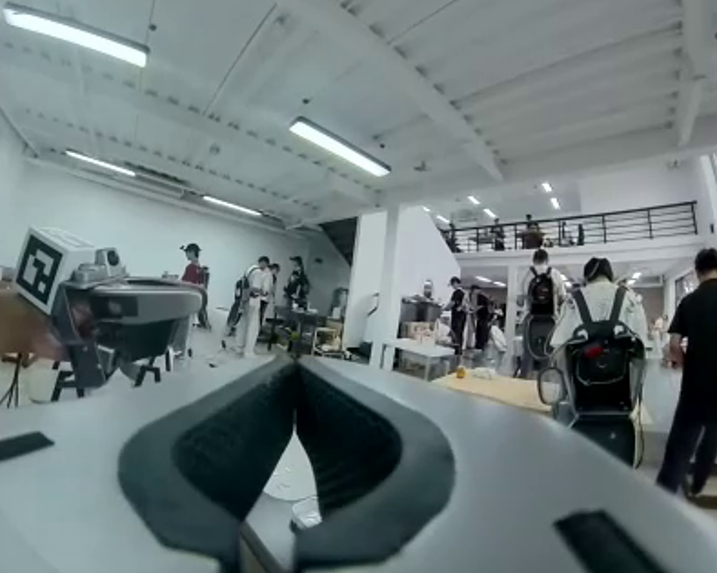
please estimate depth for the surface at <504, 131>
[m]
2.18
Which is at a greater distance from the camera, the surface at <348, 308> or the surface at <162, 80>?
surface at <348, 308>
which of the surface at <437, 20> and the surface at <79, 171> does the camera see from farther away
surface at <79, 171>
